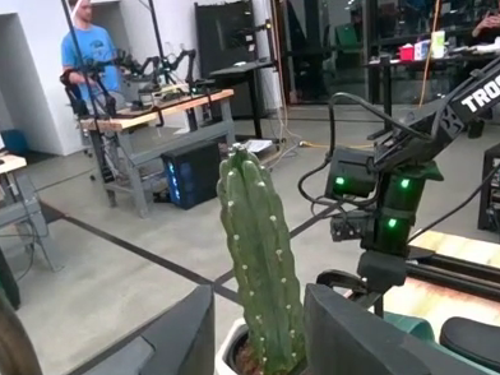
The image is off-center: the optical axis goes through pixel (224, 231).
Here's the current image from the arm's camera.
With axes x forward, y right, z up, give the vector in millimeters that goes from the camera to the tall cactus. [393, 28, 10]
